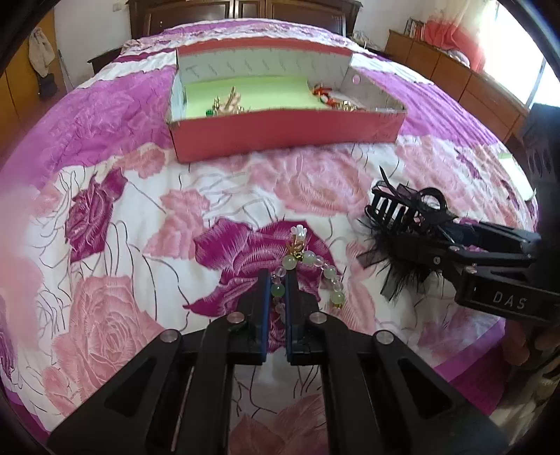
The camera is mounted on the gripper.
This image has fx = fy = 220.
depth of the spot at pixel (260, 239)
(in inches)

Roughly 5.6 in.

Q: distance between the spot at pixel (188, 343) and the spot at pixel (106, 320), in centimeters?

Roughly 7.8 cm.

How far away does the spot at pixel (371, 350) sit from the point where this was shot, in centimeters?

Roughly 6.2 cm.

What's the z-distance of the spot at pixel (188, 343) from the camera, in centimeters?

Roughly 6.6 cm.

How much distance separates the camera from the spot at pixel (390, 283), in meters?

Roughly 0.130 m.

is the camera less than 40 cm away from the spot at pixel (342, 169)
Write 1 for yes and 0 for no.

1

